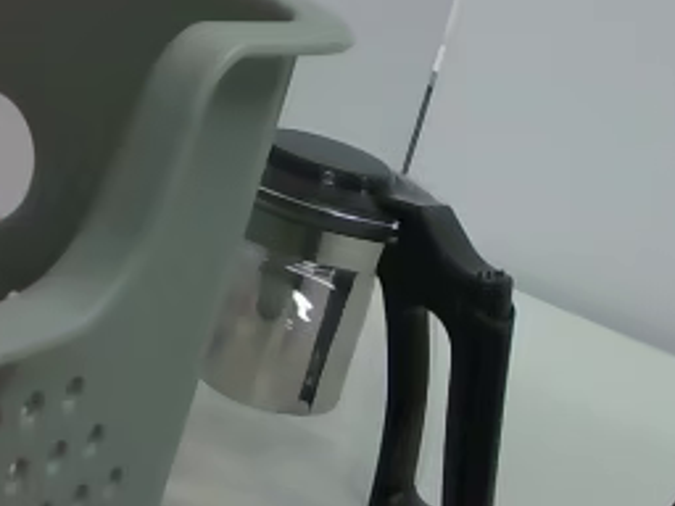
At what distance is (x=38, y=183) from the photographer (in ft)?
1.028

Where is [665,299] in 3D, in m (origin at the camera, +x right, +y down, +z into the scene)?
(0.185, 0.026, 0.896)

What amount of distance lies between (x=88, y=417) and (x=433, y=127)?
0.716 m

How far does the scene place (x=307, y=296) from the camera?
49.8 centimetres

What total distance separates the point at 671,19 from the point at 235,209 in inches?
25.83

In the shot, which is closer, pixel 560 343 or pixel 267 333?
pixel 267 333

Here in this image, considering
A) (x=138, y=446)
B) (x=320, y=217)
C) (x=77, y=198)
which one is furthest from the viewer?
(x=320, y=217)

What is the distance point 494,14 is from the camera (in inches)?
35.90

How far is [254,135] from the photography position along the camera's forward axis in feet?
0.811

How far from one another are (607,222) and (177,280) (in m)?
0.682

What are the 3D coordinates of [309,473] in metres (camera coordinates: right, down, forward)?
(-0.009, 0.073, 0.531)

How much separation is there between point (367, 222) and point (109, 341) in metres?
0.258

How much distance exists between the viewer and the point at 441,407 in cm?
54.1

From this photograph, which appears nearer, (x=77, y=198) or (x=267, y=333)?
(x=77, y=198)

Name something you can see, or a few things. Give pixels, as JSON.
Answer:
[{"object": "glass jug", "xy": [315, 346]}]

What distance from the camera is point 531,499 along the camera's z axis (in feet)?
2.017

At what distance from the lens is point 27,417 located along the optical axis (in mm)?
221

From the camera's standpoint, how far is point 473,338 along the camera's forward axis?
47.8 cm
